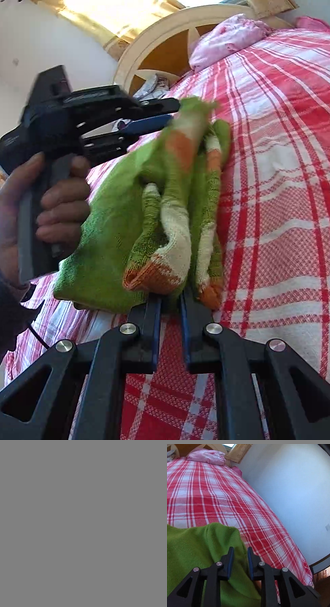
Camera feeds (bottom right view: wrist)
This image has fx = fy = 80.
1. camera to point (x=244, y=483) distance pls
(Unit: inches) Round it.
Approx. 25 inches.
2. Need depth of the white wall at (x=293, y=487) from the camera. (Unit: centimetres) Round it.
Approx. 110 centimetres.
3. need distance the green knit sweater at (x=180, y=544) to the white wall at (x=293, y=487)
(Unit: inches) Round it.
Approx. 61 inches.
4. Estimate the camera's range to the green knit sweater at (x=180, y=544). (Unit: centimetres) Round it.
Approx. 10 centimetres.
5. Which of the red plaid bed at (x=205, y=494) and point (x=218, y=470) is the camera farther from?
Point (x=218, y=470).
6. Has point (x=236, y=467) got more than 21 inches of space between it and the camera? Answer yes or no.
Yes.
